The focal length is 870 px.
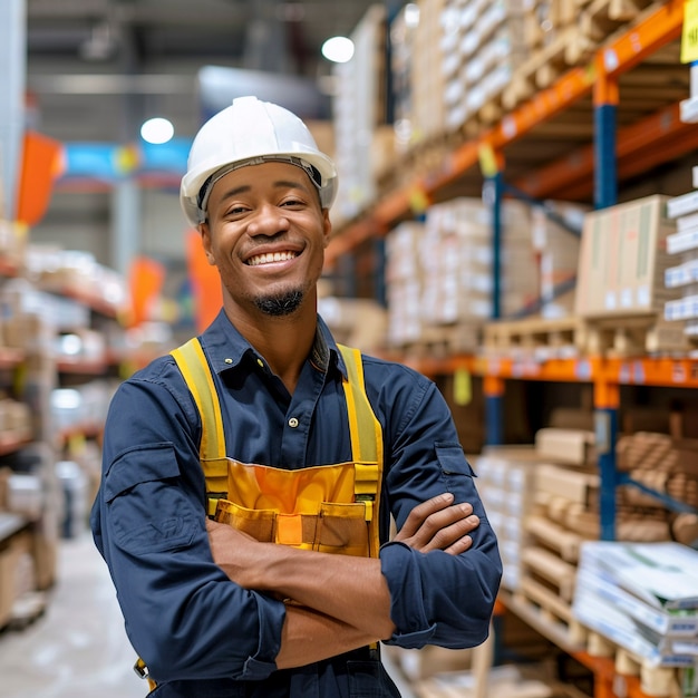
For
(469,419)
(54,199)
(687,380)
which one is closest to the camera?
(687,380)

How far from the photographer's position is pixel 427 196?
6.21 meters

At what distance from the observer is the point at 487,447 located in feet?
16.3

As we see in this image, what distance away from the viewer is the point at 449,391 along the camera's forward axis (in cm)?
659

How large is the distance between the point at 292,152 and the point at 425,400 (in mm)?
691

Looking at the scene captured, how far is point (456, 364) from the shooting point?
536 cm

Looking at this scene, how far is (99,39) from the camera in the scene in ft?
60.5

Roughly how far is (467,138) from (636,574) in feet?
10.3

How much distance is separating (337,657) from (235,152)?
1.20 meters

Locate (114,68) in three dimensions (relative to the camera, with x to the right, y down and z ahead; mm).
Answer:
(-5386, -6435, 19938)

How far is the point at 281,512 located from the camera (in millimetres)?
1972

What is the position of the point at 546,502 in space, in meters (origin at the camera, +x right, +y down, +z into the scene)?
(0.96, 0.74, 4.20)

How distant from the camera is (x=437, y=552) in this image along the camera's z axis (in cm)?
188

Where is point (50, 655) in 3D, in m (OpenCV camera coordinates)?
(-2.00, 2.05, 5.83)

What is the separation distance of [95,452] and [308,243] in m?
10.5

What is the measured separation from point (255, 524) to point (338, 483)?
0.21 meters

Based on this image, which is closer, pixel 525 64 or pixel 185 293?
pixel 525 64

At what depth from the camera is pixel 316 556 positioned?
1828mm

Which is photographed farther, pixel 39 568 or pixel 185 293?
pixel 185 293

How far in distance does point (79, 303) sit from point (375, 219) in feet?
17.9

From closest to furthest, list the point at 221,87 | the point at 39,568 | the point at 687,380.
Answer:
the point at 687,380 → the point at 39,568 → the point at 221,87

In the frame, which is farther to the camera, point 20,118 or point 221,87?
point 221,87

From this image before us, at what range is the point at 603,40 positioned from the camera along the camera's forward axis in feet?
12.1
